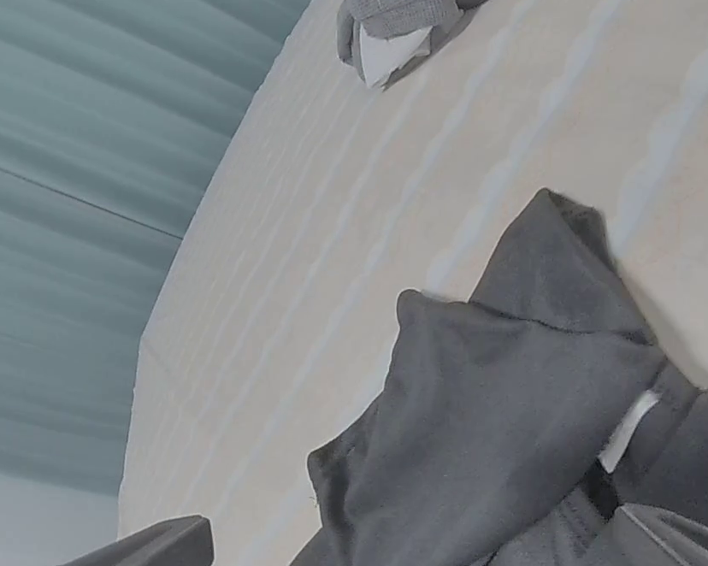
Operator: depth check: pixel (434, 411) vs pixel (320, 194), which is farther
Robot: pixel (320, 194)
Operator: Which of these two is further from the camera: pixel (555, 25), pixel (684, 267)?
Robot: pixel (555, 25)
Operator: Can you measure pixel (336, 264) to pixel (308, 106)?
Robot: about 37.5 cm
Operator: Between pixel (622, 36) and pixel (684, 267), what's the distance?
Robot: about 13.2 cm
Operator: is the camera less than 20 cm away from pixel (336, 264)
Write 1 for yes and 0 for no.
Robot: 0
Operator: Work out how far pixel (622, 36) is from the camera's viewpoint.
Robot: about 18.3 cm
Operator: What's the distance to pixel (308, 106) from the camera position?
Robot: about 63.3 cm
